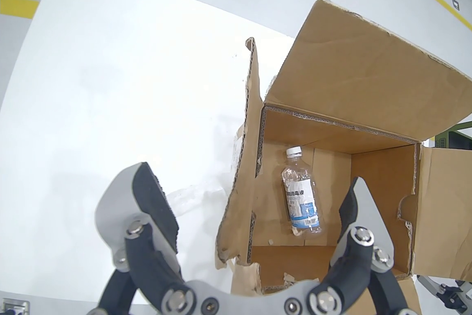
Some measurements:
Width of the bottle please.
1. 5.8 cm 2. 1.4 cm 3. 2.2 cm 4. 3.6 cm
1
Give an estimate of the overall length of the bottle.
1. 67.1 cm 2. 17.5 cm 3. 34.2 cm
2
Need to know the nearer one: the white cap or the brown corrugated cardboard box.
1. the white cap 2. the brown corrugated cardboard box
2
